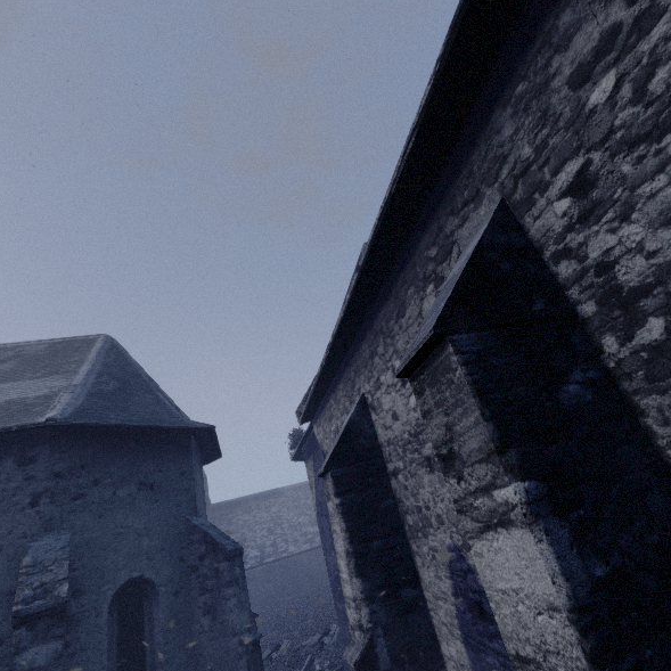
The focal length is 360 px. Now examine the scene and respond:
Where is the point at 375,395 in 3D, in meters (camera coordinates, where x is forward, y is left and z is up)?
(6.16, -0.69, -1.03)

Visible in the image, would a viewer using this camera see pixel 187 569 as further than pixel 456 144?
Yes

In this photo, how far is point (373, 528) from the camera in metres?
5.57

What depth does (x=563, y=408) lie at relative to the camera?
214 cm

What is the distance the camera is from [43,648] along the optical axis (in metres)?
5.64

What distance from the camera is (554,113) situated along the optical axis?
2.55m

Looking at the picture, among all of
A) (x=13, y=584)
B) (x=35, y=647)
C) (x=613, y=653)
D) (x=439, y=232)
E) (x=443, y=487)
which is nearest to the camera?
(x=613, y=653)

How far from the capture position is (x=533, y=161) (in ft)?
9.02

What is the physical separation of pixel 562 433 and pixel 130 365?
1266 centimetres

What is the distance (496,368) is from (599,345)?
0.85 m

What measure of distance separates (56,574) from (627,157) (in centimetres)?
936

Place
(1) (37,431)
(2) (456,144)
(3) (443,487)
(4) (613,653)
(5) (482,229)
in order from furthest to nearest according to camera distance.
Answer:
(1) (37,431)
(3) (443,487)
(2) (456,144)
(5) (482,229)
(4) (613,653)

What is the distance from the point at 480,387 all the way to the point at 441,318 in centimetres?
47

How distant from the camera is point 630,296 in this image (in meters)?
2.20

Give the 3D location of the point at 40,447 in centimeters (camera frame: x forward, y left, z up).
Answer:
(778, 620, -235)

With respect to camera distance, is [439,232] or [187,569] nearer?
[439,232]

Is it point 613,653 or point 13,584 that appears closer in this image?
point 613,653

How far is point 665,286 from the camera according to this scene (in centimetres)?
202

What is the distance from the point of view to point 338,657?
39.0 ft

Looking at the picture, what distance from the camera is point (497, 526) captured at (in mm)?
1965

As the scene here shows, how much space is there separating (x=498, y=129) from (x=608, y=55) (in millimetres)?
906

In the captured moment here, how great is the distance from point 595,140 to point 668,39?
520 millimetres

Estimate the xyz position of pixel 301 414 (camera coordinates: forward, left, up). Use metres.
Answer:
(11.05, 1.02, -2.39)
